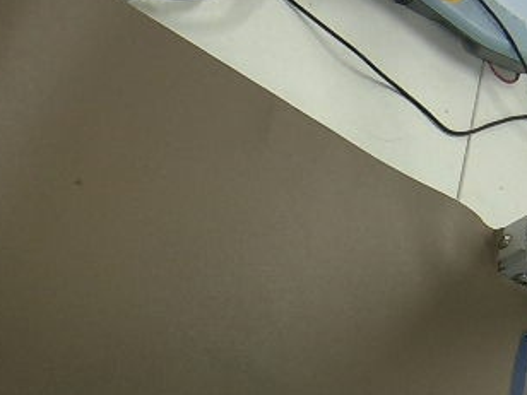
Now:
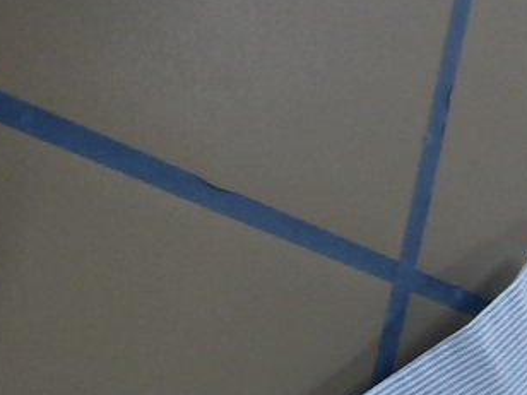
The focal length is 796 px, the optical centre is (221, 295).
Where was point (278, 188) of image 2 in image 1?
out of view
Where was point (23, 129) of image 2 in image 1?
out of view
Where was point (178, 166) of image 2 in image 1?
out of view
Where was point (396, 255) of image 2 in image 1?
out of view
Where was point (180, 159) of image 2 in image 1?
out of view
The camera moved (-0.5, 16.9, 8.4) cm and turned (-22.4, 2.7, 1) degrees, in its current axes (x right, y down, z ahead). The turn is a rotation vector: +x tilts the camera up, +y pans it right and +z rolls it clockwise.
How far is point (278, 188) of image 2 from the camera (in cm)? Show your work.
In image 1: out of view, so can't triangulate
Estimated depth ≈ 29.3 cm
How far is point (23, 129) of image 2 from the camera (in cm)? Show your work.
In image 1: out of view, so can't triangulate
Estimated depth ≈ 25.2 cm
